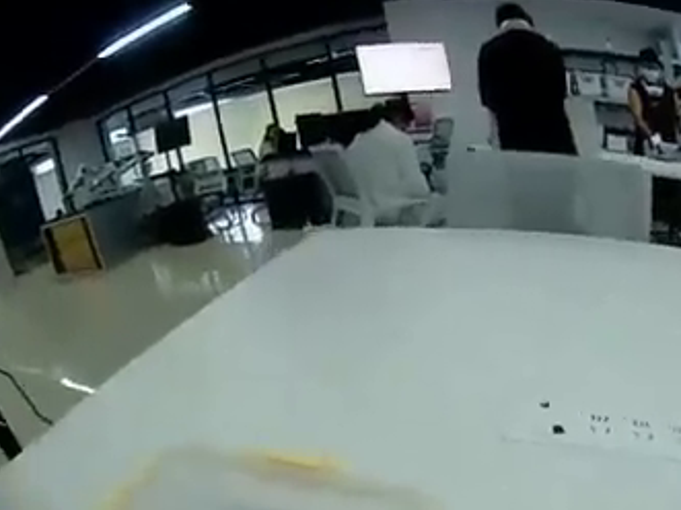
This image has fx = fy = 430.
[INFO] greater camera distance (the surface at 252,227, the wall screen at 406,68): The surface at 252,227.
[INFO] excess range of the surface at 151,11 relative to the surface at 354,418: 3.3 m.
[INFO] closer to camera (the surface at 422,488 vs the surface at 614,278): The surface at 422,488.
